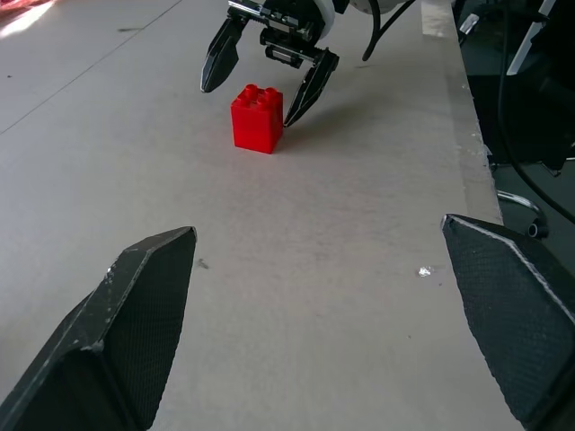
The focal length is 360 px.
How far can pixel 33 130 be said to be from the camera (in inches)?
11.26

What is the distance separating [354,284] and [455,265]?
4.01 inches

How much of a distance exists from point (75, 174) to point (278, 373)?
0.656ft

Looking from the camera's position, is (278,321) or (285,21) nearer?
(278,321)

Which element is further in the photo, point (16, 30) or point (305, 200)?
point (16, 30)

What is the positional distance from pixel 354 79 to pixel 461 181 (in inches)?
6.40

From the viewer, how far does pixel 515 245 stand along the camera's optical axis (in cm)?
7.1

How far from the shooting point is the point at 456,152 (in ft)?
0.913

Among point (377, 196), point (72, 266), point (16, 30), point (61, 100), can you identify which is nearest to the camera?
point (72, 266)

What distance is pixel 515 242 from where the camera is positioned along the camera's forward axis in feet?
0.236

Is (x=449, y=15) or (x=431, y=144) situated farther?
(x=449, y=15)

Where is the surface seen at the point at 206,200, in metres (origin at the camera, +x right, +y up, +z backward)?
(-0.054, 0.011, -0.235)

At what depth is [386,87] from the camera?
34.6 centimetres

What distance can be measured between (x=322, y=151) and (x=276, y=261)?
11.1 cm

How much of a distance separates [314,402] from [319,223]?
106mm

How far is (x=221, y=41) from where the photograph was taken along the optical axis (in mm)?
291

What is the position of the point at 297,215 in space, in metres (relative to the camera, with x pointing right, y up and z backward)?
(0.007, 0.000, -0.228)

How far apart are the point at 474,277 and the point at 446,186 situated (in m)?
0.181

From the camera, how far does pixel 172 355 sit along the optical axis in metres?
0.084

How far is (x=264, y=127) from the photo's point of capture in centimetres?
26.2

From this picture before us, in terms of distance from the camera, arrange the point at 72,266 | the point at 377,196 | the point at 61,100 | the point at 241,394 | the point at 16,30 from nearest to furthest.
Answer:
the point at 241,394, the point at 72,266, the point at 377,196, the point at 61,100, the point at 16,30

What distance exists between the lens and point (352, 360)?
163 millimetres

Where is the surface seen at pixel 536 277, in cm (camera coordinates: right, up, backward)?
(4.6, -1.1, -6.4)
